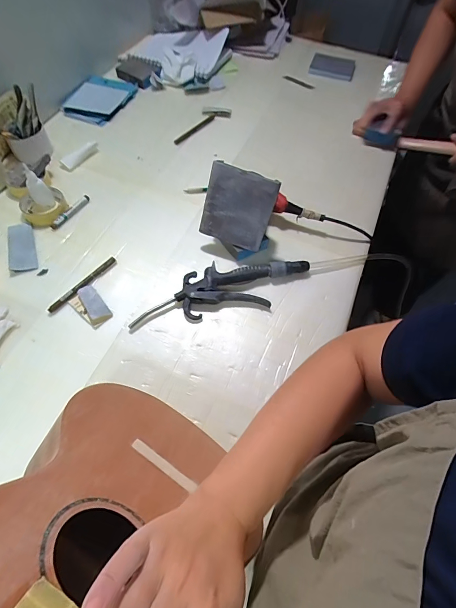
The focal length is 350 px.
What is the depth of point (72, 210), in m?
0.661
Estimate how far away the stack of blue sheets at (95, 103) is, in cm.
86.0
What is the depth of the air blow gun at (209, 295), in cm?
57.7
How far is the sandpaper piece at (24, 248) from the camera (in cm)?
61.6
